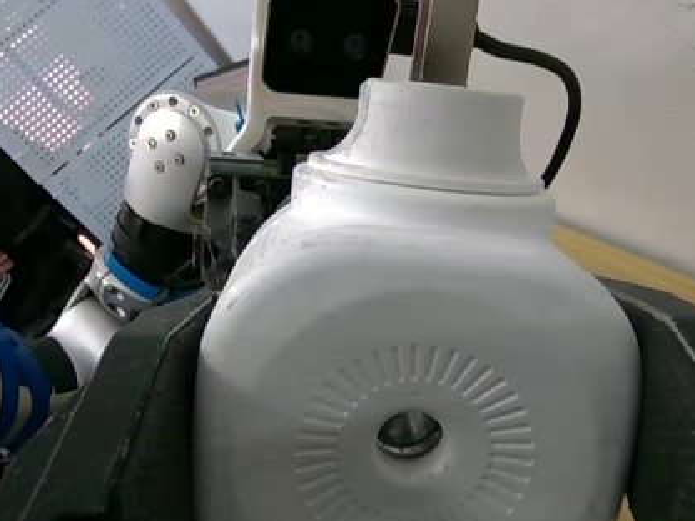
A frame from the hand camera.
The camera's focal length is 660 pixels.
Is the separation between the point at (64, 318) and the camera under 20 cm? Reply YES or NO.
NO
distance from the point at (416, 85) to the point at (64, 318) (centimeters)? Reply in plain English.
It comes to 35.5 cm.
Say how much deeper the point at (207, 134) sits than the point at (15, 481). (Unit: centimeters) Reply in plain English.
by 27.4 cm
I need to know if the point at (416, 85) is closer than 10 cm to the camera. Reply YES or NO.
YES
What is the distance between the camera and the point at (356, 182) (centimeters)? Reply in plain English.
I'd estimate 8.4 cm.
